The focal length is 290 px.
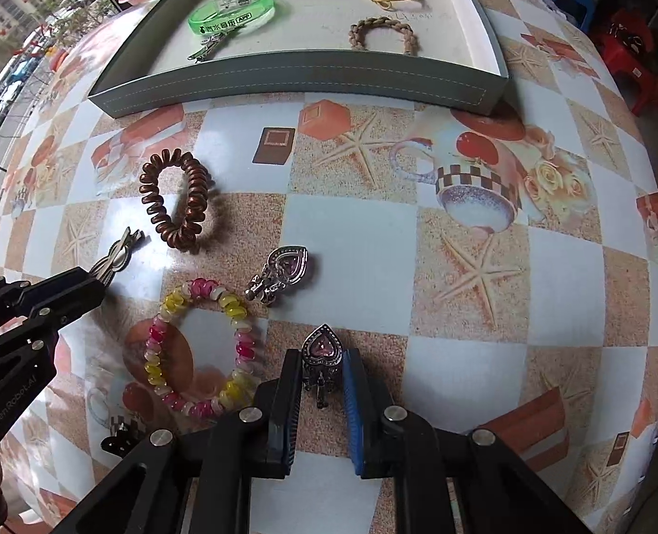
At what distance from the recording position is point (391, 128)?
151mm

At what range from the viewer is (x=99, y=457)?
0.127 metres

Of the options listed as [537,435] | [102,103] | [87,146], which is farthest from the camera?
[87,146]

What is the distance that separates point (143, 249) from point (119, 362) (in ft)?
0.236

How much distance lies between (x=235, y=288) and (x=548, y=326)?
0.167 meters

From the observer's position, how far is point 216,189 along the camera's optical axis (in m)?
0.153

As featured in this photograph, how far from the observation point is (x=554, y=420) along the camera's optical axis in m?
0.112

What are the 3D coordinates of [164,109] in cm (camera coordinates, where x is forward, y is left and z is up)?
(17.1, 12.1, 12.0)

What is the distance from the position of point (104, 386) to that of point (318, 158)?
194 millimetres

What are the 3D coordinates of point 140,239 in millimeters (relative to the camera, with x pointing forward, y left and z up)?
(152, 115, 18)

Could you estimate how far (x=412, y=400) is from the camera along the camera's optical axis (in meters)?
0.124

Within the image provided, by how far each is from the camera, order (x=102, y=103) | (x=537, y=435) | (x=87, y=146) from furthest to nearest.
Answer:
(x=87, y=146)
(x=102, y=103)
(x=537, y=435)

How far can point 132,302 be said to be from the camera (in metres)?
0.145

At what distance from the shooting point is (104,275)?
0.478ft

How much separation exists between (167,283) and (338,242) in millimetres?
96

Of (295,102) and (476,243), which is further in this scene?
(295,102)

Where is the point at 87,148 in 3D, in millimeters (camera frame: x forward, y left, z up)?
(177, 211, 110)

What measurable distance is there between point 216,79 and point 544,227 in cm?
21.4

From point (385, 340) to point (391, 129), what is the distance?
11.4cm

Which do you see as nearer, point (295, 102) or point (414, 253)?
point (414, 253)

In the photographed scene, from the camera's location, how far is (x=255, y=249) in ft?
0.473

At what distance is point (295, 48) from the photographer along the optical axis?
0.541ft
